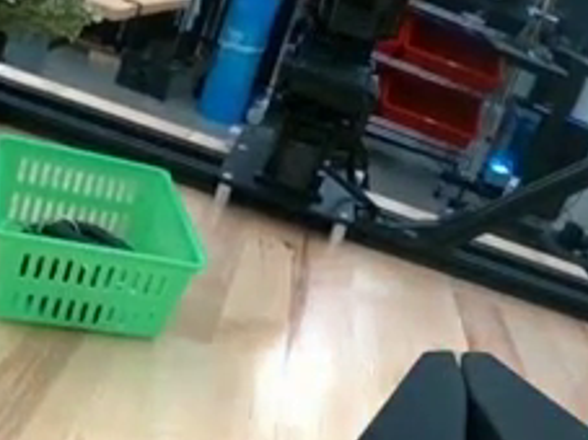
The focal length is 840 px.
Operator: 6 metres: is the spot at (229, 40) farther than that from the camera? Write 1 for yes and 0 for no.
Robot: 0
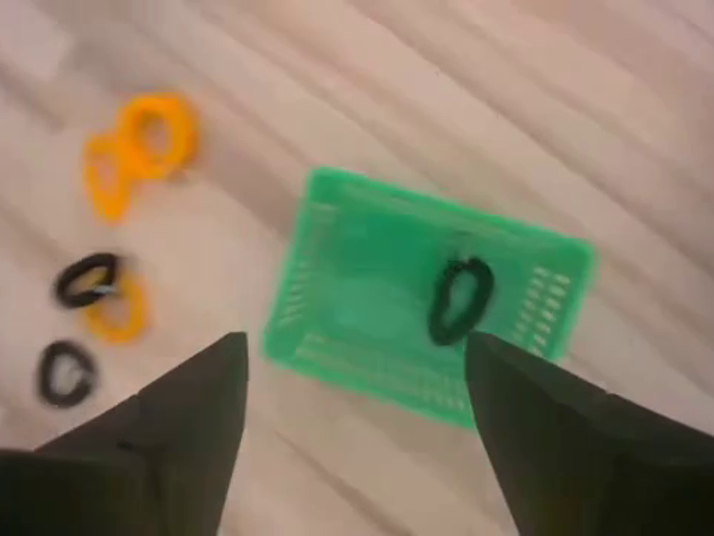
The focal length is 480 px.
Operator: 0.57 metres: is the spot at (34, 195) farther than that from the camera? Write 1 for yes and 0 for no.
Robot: 0
